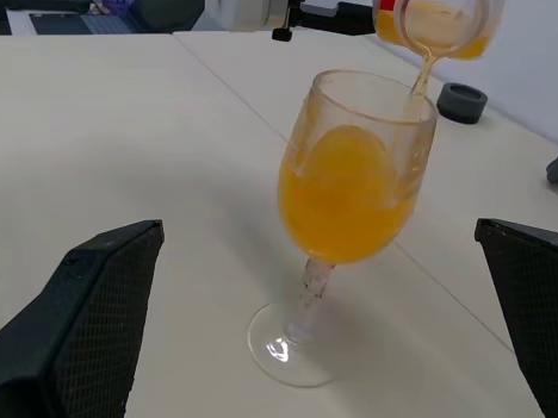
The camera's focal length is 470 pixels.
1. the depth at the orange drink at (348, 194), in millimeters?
220 mm from the camera.
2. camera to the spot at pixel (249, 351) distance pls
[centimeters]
It's about 29.4 cm away.
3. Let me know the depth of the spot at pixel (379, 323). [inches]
12.9 in, roughly.
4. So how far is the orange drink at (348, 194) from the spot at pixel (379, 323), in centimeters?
~14.3 cm
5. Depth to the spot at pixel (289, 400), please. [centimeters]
Roughly 27.3 cm.
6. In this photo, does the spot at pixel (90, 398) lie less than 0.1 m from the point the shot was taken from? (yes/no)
yes
